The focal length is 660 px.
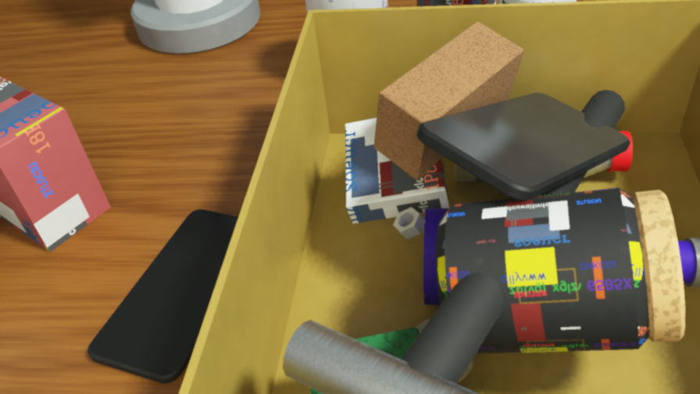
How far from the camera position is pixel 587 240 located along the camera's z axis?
11.87 inches

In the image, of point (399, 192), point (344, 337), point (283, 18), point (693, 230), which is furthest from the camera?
point (283, 18)

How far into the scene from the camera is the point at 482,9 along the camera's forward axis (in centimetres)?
49.1

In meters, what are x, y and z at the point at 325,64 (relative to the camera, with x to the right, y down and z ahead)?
(-0.020, -0.108, 0.539)

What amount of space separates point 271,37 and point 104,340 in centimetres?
41.0

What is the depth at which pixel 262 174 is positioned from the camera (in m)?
0.375

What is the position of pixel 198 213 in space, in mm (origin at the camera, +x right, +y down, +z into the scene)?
(-119, 13, 518)

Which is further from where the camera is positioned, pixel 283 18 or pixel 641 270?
pixel 283 18

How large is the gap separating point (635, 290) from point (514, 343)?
6.3 cm

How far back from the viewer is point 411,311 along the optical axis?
0.436 m

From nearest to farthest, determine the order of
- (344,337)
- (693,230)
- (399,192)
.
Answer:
(344,337)
(399,192)
(693,230)

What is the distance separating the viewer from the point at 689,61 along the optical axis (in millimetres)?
500

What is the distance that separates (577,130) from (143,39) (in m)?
0.508

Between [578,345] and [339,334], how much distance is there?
11.8 centimetres

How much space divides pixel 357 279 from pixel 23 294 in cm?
24.6

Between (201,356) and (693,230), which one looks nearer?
(201,356)

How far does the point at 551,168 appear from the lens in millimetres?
354

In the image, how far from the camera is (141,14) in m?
0.727

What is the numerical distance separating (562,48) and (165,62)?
41.9cm

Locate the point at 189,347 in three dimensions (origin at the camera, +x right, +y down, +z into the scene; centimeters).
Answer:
(-10.3, 9.7, 42.6)

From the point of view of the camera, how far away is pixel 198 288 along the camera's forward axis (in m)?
0.461

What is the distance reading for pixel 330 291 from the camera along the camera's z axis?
1.494 feet
